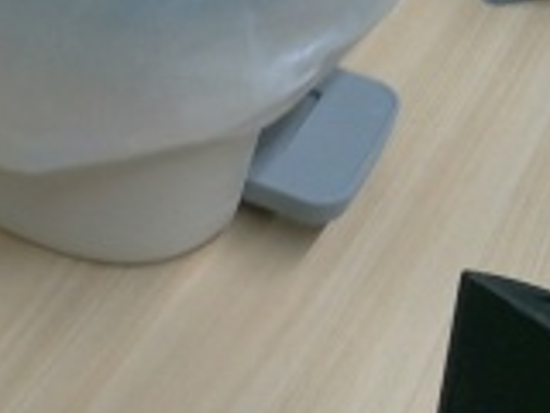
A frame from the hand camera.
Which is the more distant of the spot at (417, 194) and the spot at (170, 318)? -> The spot at (417, 194), I'd say.
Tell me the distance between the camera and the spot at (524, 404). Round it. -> 4 inches from the camera.
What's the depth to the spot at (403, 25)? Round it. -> Maybe 15 inches.
